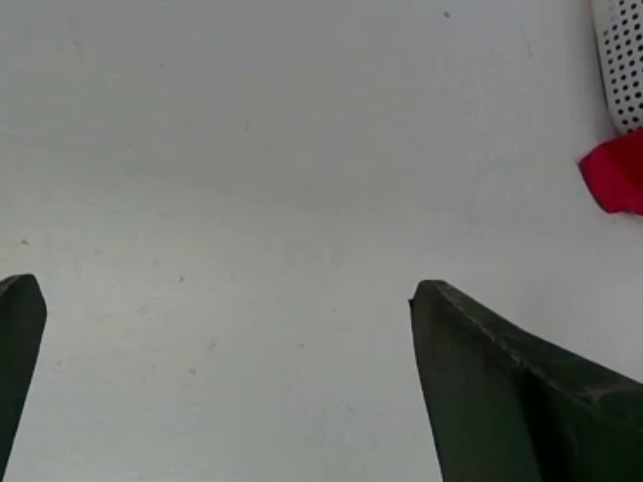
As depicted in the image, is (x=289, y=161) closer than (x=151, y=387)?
No

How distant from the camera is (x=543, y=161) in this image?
651 millimetres

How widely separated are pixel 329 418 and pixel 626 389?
376 mm

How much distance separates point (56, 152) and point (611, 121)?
582 millimetres

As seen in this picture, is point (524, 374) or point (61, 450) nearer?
point (524, 374)

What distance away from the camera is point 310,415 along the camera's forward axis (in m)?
0.44

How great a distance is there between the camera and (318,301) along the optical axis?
0.47m

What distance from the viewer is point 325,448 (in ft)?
1.47

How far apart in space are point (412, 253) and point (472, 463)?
416 mm

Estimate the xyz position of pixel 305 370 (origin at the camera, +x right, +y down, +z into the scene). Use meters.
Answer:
(-0.011, 0.084, 0.448)

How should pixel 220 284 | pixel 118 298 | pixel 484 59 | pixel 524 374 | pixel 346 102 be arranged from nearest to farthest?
pixel 524 374, pixel 118 298, pixel 220 284, pixel 346 102, pixel 484 59

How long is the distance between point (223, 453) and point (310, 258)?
14.1 cm

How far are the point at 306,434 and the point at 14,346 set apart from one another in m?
0.33

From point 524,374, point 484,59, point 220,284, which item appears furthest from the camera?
point 484,59

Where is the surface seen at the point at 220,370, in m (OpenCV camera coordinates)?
(-0.062, 0.079, 0.412)

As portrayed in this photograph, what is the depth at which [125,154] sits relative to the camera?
400 millimetres

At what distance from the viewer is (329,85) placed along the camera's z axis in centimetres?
50.9

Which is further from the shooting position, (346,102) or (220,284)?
(346,102)

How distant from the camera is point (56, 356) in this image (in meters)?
0.35

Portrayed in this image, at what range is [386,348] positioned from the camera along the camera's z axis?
0.49m

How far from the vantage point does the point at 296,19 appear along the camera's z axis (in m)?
0.50

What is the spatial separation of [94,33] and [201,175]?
0.360 ft

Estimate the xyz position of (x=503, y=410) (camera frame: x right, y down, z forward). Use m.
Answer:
(0.026, 0.024, 0.101)
